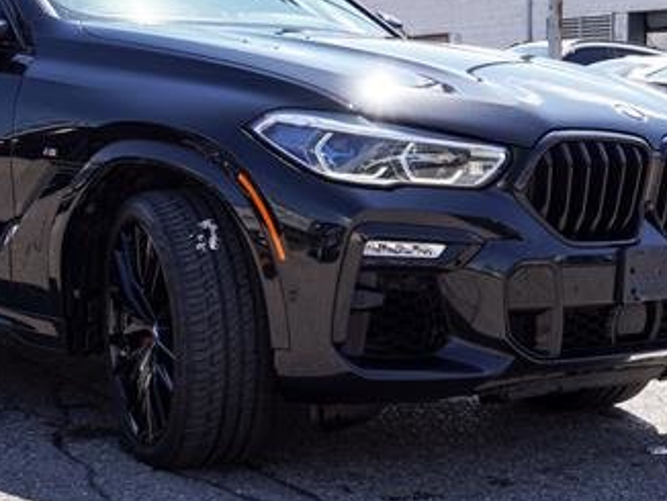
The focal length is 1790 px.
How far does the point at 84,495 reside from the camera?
473cm

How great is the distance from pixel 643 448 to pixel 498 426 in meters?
0.47

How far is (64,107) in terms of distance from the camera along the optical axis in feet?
17.1

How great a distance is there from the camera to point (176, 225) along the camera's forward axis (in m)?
4.81

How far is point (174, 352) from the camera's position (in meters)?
4.78

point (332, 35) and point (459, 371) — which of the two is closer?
point (459, 371)

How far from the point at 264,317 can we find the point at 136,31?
1.08m

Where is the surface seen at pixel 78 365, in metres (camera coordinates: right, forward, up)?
(-0.96, 6.69, -0.43)

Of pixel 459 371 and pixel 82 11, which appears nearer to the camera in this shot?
pixel 459 371

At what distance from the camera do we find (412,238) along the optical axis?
459 cm

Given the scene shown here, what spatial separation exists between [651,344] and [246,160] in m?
1.27

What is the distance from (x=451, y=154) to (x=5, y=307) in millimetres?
1575

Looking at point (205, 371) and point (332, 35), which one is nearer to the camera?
point (205, 371)

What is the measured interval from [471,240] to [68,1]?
66.4 inches

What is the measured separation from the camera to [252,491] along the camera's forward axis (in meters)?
4.78

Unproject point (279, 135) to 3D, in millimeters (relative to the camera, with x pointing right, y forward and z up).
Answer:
(-142, 4690, 300)

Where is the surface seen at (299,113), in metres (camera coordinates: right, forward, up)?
(-0.09, 4.70, 0.36)

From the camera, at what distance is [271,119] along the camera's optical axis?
4.71 metres

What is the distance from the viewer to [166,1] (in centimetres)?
577

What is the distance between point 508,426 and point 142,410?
1.30m

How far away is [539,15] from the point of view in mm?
41188
